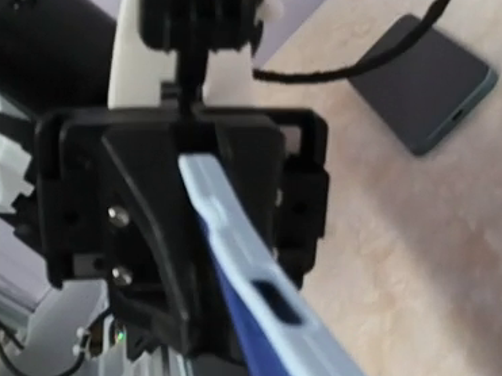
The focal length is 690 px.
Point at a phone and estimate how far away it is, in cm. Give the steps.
Position in the image: (426, 91)
Endpoints: (383, 121), (465, 48)
Size in the image = √((465 − 383)² + (121 − 48)²) = 110 px
Actual size ≈ 7.0 cm
Distance from the camera = focal length × actual size / size in the image = 690 × 7.0 / 110 = 43.9 cm
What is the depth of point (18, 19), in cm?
25.2
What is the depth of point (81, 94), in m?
0.273
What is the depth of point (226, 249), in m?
0.146
